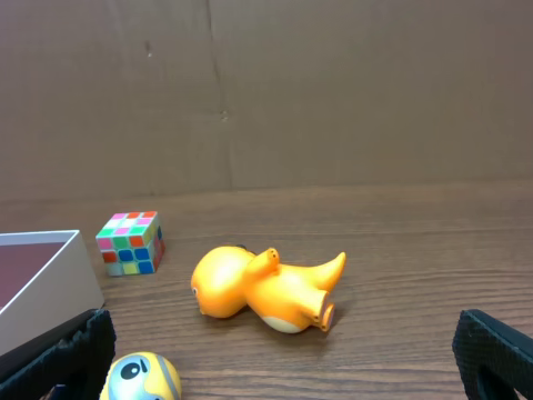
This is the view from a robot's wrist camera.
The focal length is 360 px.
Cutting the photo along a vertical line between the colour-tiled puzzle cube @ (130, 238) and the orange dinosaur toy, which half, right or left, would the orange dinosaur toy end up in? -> Right.
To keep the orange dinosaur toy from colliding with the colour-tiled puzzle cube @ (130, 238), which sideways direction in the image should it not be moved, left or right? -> Left.
